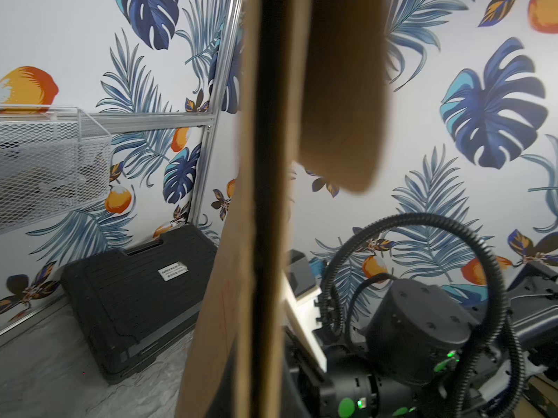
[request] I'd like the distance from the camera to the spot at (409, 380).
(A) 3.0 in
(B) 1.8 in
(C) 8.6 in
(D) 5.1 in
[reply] C
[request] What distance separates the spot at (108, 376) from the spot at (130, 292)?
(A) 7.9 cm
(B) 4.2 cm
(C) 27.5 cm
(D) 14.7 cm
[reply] D
